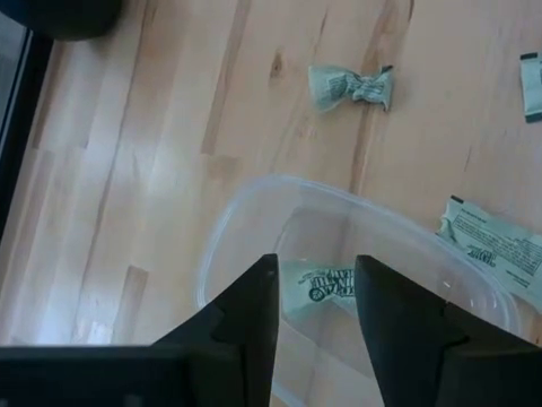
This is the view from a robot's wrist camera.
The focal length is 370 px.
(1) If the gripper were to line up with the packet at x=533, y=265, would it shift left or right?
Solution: Right.
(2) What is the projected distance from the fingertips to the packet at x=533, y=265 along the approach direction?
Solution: Roughly 2.1 inches.
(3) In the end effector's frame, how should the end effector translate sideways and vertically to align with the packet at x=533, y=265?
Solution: Right 4.2 inches / down 1.1 inches.
